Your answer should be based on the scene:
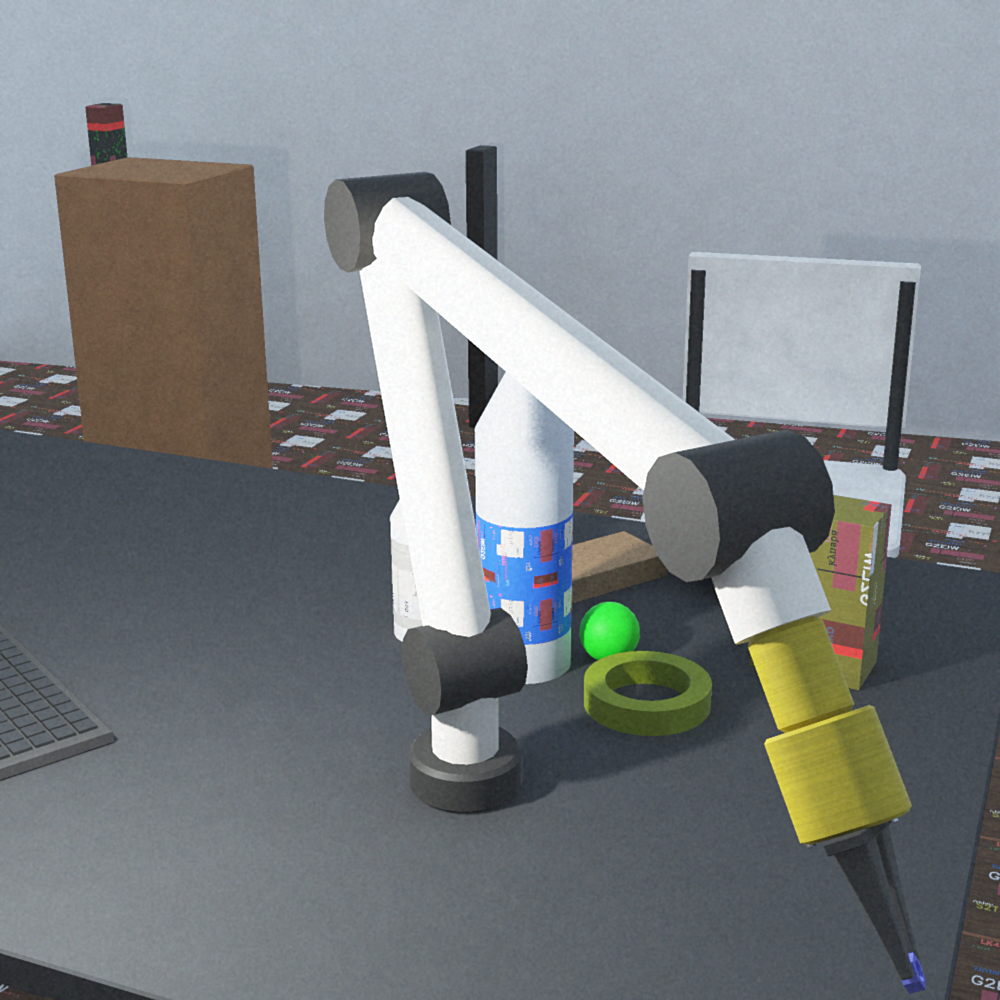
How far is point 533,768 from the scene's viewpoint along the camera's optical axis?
1.224 meters

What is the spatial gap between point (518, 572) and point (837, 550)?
11.15 inches

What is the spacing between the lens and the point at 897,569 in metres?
1.599

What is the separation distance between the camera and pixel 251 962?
0.996 metres

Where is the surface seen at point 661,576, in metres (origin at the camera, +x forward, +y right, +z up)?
(1.581, 0.172, -0.082)

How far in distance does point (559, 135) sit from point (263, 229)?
1033 millimetres

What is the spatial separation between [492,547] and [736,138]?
3.215 metres

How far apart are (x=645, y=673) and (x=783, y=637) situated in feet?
1.971

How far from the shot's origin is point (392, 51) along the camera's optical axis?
14.634 feet

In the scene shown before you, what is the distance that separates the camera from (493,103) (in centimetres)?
443.1

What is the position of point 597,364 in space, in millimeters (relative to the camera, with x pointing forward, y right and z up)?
(883, 58, 81)

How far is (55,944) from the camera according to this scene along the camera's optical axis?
1.015 meters

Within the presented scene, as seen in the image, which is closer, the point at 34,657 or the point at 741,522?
the point at 741,522

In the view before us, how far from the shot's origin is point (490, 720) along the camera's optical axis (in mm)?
1162

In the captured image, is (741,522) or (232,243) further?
(232,243)

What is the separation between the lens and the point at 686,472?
76.8cm

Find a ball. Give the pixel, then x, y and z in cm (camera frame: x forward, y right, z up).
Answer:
[609,630], at (136.8, 10.1, -12.1)

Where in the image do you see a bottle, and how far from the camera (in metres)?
(527,521), 1.303 metres

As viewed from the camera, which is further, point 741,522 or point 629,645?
point 629,645
